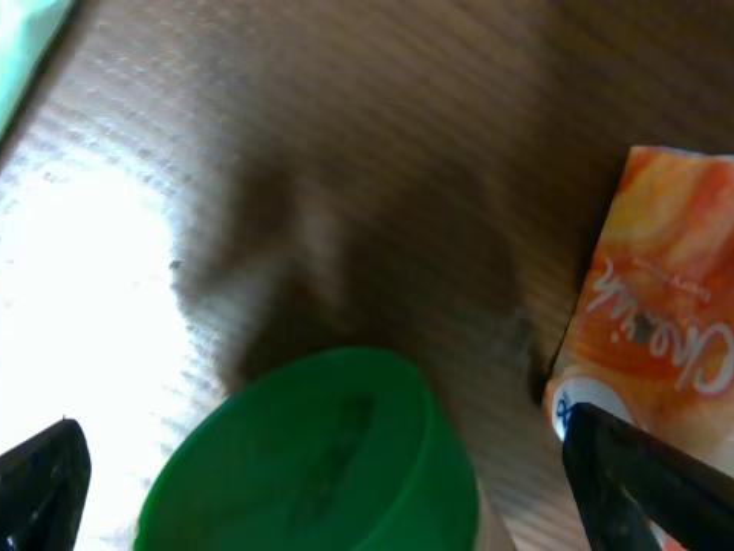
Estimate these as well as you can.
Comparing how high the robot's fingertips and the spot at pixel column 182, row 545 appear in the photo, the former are higher.
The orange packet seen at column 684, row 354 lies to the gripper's right.
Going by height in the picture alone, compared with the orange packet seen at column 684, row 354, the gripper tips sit lower.
